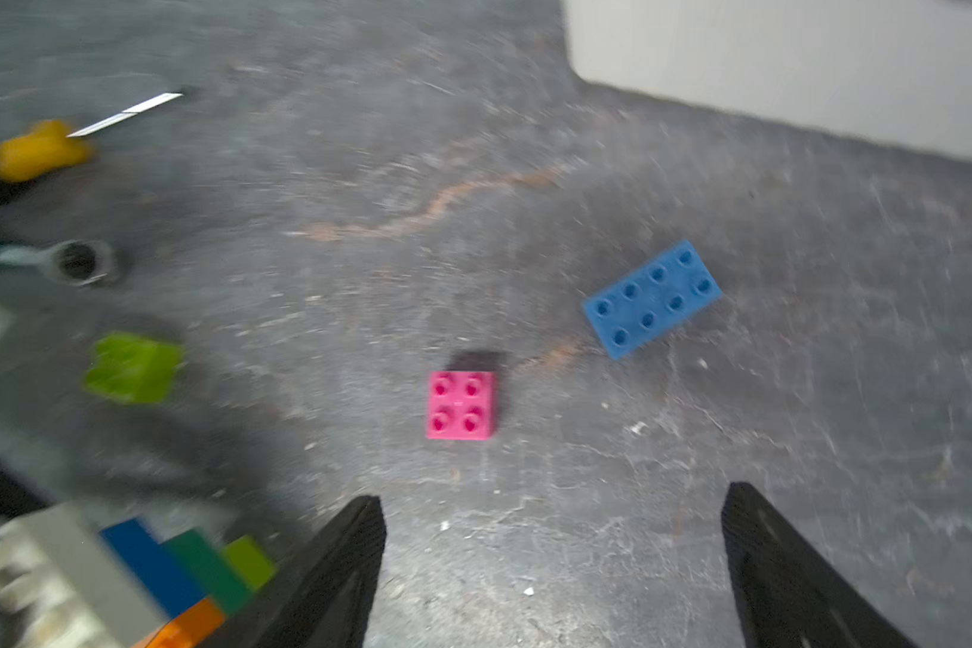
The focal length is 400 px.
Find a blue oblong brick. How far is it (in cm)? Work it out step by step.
Location: (652, 298)
Opposite edges: (596, 334), (705, 267)
Apparent size = √((705 − 596)² + (334 − 267)²) = 128 px
Physical size ≈ 6.5 cm
Depth = focal length × physical size / apparent size = 400 × 6.5 / 128 = 20.3 cm
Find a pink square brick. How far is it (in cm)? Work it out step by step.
Location: (461, 404)
Opposite edges: (428, 405), (494, 406)
Apparent size = √((494 − 428)² + (406 − 405)²) = 66 px
Physical size ≈ 3.4 cm
Depth = focal length × physical size / apparent size = 400 × 3.4 / 66 = 20.6 cm
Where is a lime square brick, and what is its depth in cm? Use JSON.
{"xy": [133, 365], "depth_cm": 22.7}
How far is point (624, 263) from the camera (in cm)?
23.0
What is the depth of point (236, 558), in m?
0.205
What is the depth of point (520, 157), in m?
0.247
